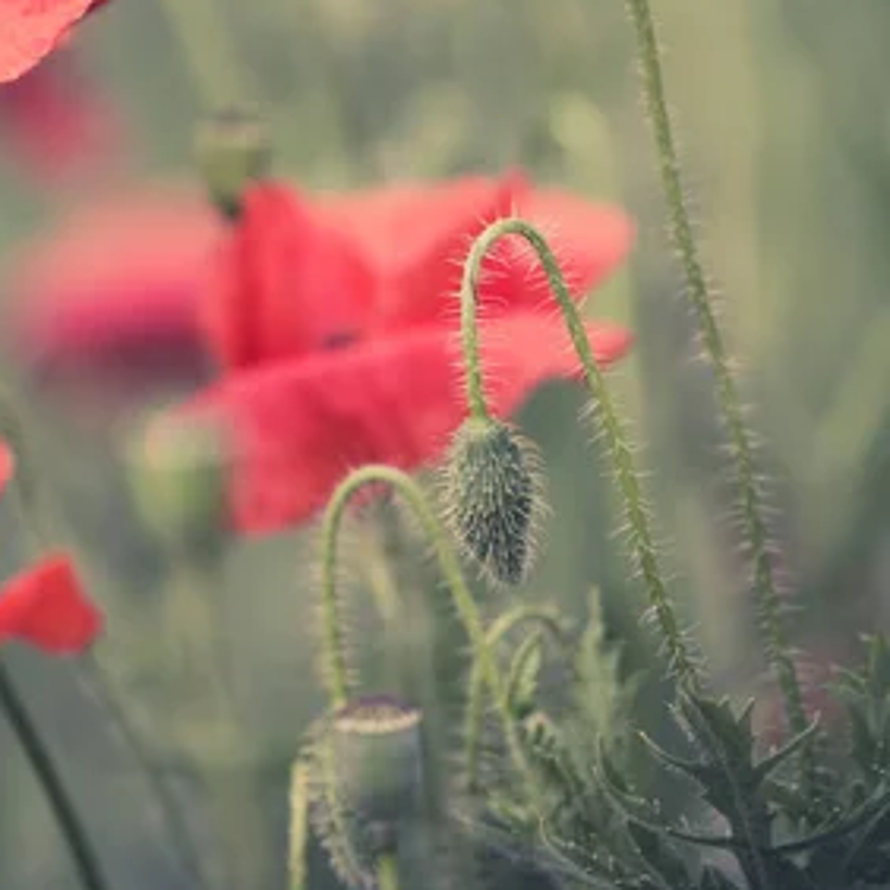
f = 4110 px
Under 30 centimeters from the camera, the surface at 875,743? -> No.
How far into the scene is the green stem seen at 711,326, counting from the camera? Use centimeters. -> Maybe 48.8 centimeters.
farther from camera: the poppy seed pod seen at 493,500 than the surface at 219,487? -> No.
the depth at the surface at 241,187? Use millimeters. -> Estimated at 590 millimeters.
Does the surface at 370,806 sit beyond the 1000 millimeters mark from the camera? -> No.
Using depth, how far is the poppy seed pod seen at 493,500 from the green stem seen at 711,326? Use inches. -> Around 1.3 inches, point to point.
